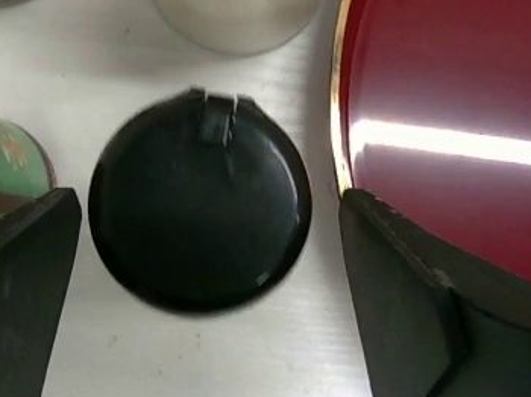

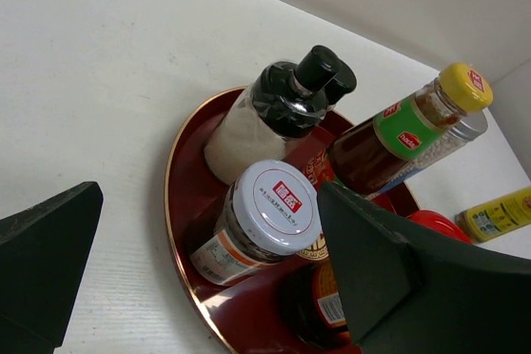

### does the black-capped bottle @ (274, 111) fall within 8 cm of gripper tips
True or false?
false

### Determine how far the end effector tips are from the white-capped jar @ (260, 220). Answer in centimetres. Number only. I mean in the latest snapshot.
7.7

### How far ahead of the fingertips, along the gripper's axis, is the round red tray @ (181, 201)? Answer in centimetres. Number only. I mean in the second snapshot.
8.2

